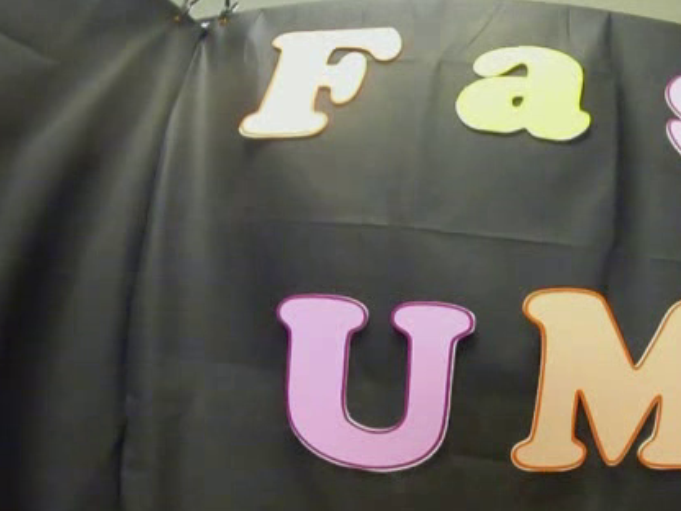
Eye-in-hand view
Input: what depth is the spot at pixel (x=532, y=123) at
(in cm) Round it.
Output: 79cm
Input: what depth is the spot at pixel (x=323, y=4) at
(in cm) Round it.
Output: 96cm
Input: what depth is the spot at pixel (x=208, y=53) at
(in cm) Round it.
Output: 100cm
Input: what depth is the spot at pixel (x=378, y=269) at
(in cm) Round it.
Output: 78cm
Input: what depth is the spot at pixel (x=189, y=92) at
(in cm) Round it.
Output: 98cm
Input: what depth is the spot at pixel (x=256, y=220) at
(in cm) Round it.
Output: 85cm
